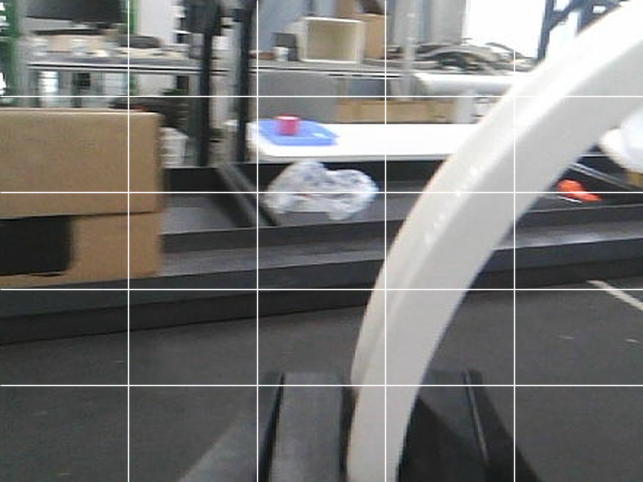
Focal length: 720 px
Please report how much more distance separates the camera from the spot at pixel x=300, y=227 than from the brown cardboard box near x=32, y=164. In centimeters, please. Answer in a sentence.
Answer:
Taking the brown cardboard box near x=32, y=164 as the reference, the spot at pixel x=300, y=227 is farther away by 37 cm.
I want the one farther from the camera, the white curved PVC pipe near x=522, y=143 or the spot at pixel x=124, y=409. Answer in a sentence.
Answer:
Out of the white curved PVC pipe near x=522, y=143 and the spot at pixel x=124, y=409, the one further from the camera is the spot at pixel x=124, y=409.
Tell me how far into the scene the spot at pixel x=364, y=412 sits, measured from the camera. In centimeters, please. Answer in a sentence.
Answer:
In camera coordinates, the spot at pixel x=364, y=412 has a depth of 10 cm.
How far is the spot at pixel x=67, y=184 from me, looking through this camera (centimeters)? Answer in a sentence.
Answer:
The distance from the camera to the spot at pixel x=67, y=184 comes out to 89 cm.
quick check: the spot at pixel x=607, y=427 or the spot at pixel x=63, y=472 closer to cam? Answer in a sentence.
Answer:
Of the two, the spot at pixel x=607, y=427 and the spot at pixel x=63, y=472, the one nearest the camera is the spot at pixel x=63, y=472.
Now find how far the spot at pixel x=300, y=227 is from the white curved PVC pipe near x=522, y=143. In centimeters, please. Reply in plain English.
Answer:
Straight-line distance, the white curved PVC pipe near x=522, y=143 to the spot at pixel x=300, y=227: 114 cm.
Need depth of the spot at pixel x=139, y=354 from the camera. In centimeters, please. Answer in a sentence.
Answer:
In this image, the depth of the spot at pixel x=139, y=354 is roughly 91 cm.
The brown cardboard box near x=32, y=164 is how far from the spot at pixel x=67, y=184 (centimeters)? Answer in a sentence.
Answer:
The 3D distance between the spot at pixel x=67, y=184 and the brown cardboard box near x=32, y=164 comes to 4 cm.
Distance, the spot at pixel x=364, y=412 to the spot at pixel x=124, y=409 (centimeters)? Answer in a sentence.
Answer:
The distance separating the spot at pixel x=364, y=412 and the spot at pixel x=124, y=409 is roughly 75 cm.
